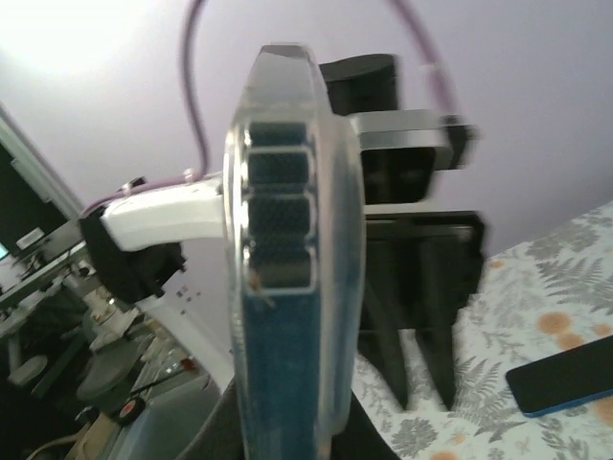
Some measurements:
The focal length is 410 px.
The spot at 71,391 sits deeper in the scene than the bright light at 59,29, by 2.426 meters.
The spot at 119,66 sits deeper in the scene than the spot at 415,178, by 0.490 meters.
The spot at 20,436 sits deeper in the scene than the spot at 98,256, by 0.764 meters.
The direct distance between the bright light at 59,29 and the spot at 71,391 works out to 3.241 meters.
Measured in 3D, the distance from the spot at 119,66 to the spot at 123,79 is 0.021 meters.
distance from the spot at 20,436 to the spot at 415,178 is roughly 1.542 meters
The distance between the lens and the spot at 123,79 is 0.705 meters.
